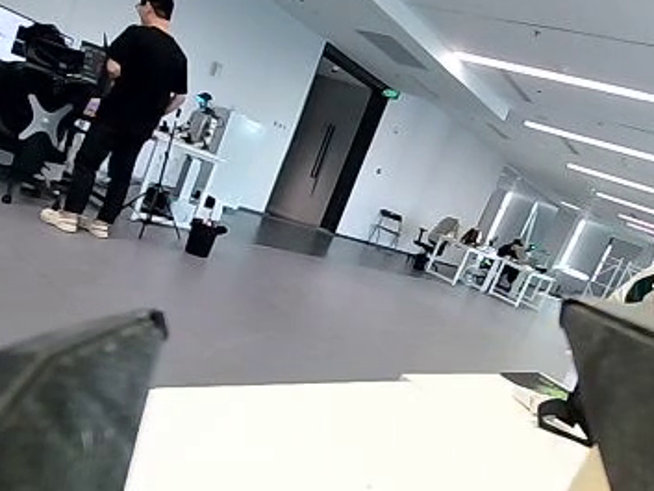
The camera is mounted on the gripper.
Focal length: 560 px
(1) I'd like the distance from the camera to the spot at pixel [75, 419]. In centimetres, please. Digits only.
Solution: 7.0
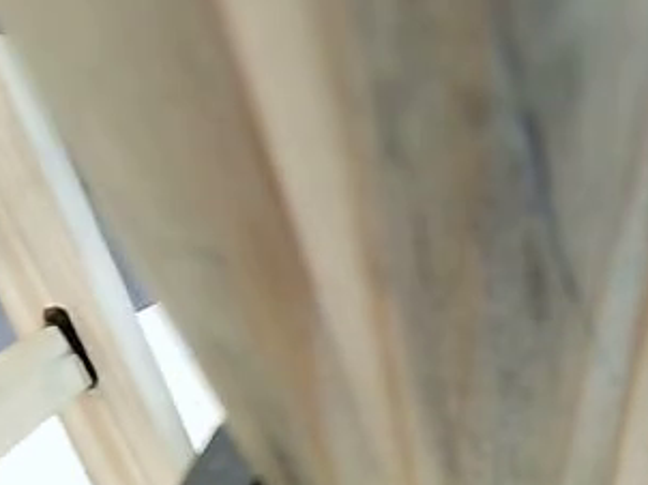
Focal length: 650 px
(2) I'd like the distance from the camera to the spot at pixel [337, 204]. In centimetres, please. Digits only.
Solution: 5.0
